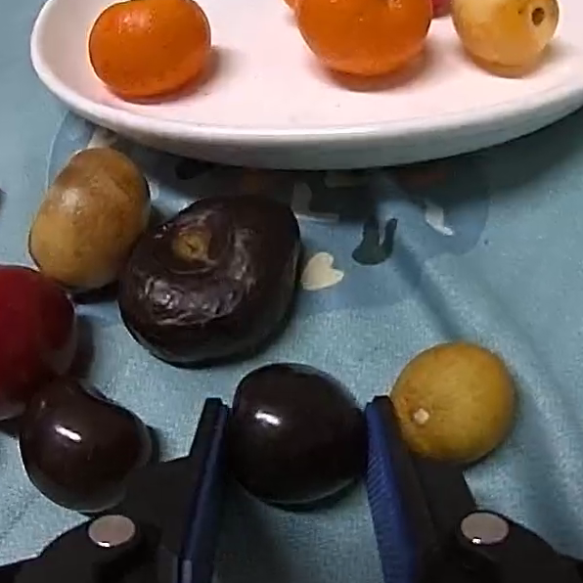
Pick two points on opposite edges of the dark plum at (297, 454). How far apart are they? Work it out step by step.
Real span ≈ 2.9 cm
Opposite edges: (297, 364), (297, 510)
Span in pixels = 510 - 364 = 146 px
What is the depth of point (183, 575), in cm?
7.0
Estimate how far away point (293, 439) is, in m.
0.11
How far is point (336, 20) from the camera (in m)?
0.18
